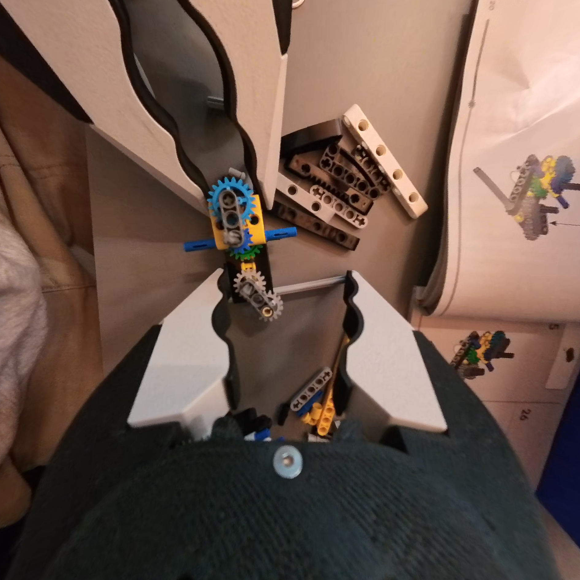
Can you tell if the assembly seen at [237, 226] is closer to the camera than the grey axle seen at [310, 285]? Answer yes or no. yes
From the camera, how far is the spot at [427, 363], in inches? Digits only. 3.0
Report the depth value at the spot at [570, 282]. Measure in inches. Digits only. 5.2
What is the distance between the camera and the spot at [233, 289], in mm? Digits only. 140
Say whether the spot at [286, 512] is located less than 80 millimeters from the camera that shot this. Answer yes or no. yes
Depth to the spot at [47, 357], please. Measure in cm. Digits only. 19.3
